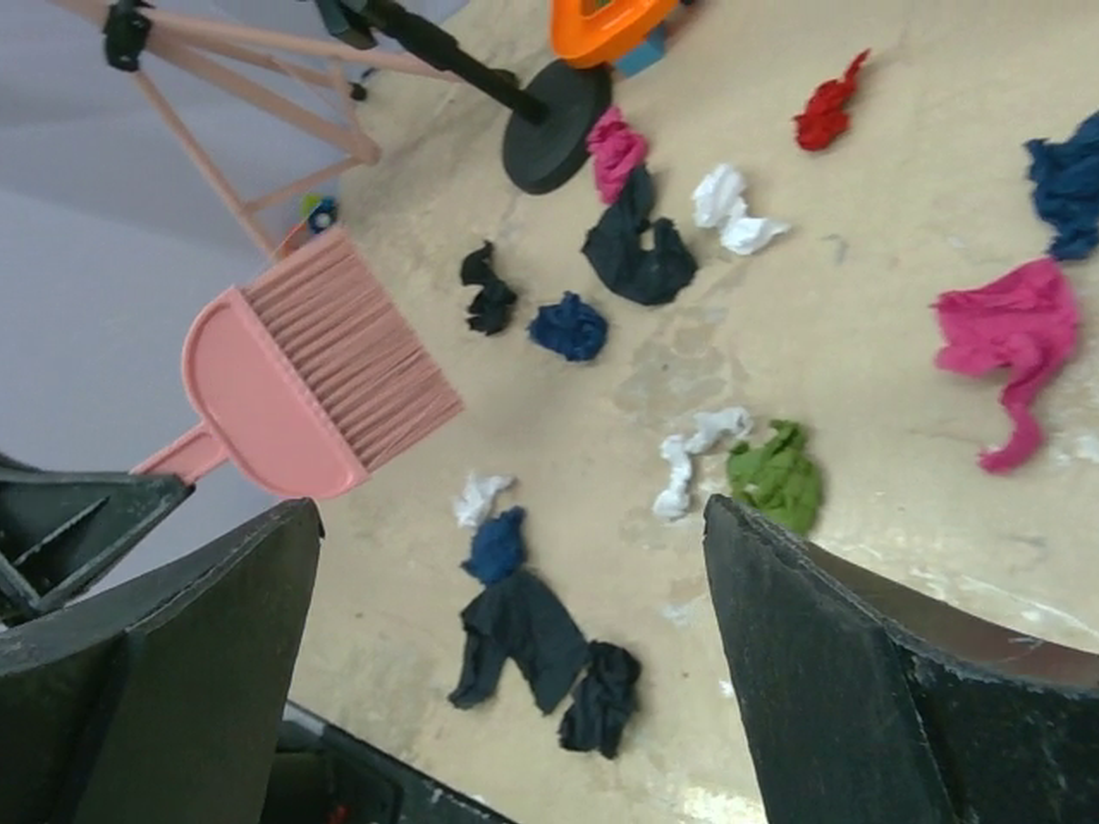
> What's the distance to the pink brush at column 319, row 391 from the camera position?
15.0 in
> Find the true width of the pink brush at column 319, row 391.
5.6 in
